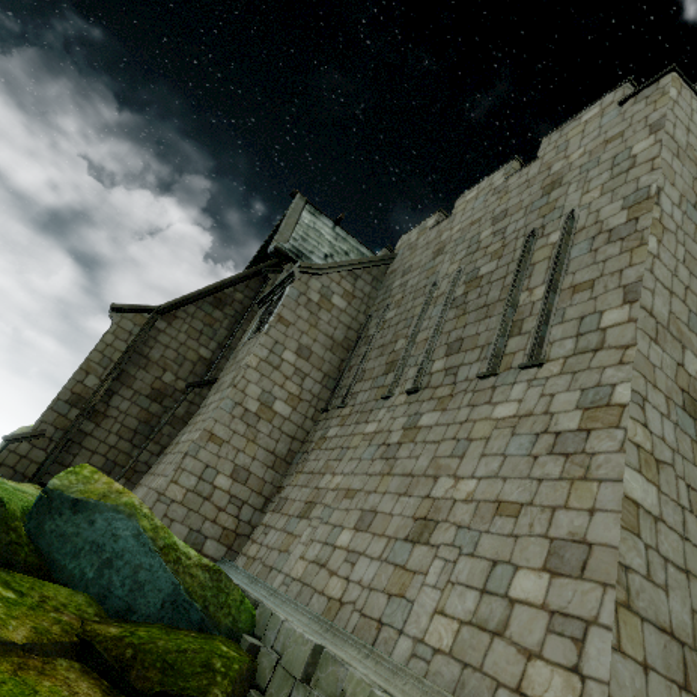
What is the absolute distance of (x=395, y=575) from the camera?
6719mm

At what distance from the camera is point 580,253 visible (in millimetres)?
8266

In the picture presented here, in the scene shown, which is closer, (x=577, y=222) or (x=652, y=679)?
(x=652, y=679)

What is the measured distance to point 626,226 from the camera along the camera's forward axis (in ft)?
25.1

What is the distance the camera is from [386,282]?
52.6ft

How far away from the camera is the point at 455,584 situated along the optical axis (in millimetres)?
5799

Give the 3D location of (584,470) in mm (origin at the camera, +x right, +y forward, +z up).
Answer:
(2650, 5509, -1349)

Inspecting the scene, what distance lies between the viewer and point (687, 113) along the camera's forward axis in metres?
8.77

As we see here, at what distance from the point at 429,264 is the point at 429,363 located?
14.0 feet

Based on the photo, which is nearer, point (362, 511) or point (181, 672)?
point (181, 672)

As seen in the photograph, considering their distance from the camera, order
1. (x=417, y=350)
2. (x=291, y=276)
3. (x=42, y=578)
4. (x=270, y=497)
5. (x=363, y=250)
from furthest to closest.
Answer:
(x=363, y=250)
(x=291, y=276)
(x=270, y=497)
(x=417, y=350)
(x=42, y=578)

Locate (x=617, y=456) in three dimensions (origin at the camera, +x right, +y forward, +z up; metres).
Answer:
(2.91, 5.29, -1.15)

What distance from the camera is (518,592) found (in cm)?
509

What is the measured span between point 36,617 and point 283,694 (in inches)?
120

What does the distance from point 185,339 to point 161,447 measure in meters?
3.75

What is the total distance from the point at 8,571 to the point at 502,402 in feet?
23.3

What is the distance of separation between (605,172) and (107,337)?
14.4 metres

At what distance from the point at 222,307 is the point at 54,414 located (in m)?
6.26

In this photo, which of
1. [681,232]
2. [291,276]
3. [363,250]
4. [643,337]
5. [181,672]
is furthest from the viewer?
[363,250]

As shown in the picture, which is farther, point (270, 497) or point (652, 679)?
point (270, 497)

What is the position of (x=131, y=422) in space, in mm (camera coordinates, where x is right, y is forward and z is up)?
(-6910, 15528, -2301)

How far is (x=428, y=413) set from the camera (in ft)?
30.3

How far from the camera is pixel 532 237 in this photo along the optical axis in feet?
32.8
